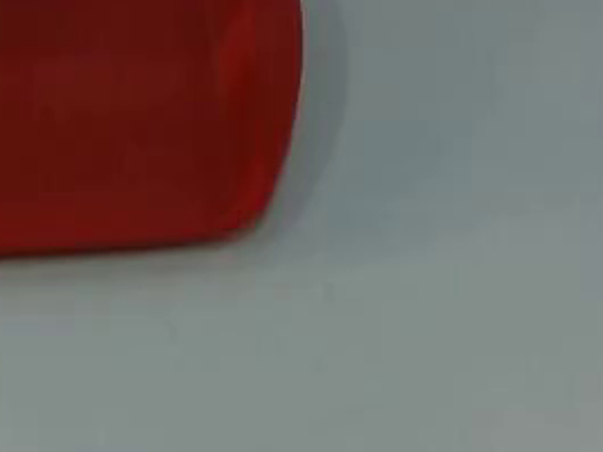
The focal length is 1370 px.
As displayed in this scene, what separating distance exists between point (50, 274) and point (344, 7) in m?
0.20

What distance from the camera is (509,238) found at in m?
0.54

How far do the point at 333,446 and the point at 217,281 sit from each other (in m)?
0.09

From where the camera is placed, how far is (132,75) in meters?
0.60

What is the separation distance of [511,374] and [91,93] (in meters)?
0.22

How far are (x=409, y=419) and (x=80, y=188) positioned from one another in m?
0.17

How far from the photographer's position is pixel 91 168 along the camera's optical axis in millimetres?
558

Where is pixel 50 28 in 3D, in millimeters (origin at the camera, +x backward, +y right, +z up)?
(-619, -112, 89)

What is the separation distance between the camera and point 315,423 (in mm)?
476

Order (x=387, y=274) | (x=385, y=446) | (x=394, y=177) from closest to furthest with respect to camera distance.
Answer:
(x=385, y=446)
(x=387, y=274)
(x=394, y=177)

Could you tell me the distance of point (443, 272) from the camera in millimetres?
526

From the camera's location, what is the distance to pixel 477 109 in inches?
23.23

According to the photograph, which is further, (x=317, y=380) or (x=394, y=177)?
(x=394, y=177)

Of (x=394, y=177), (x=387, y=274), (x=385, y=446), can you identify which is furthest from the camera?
(x=394, y=177)

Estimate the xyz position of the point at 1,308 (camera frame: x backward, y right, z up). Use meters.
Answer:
(-0.508, -0.112, -0.031)

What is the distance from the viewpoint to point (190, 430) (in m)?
0.47

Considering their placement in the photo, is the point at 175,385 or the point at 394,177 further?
the point at 394,177

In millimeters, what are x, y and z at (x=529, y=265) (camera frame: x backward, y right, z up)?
(-530, 86, -15)

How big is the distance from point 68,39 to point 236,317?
17.7 cm

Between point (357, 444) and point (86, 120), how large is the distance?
0.637 feet

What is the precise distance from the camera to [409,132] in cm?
58.0

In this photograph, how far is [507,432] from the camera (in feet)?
1.56

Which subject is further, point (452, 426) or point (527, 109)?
point (527, 109)
